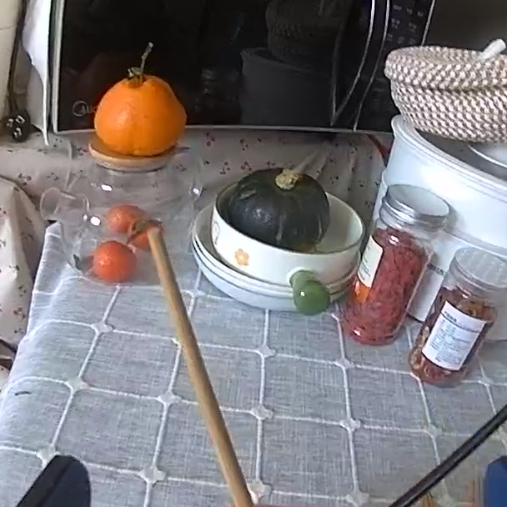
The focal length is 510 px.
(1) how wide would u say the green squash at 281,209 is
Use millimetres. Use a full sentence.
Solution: The estimated width of the green squash at 281,209 is 105 millimetres.
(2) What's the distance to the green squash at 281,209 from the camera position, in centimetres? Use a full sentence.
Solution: The camera is separated from the green squash at 281,209 by 47.1 centimetres.
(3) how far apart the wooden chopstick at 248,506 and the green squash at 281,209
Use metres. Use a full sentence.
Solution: Measured point to point, the wooden chopstick at 248,506 and the green squash at 281,209 are 0.320 metres apart.
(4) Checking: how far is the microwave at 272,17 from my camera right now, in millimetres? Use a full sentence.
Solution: The camera sees the microwave at 272,17 at a depth of 493 millimetres.
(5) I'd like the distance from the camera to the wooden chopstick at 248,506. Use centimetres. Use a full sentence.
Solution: The depth of the wooden chopstick at 248,506 is 20.8 centimetres.
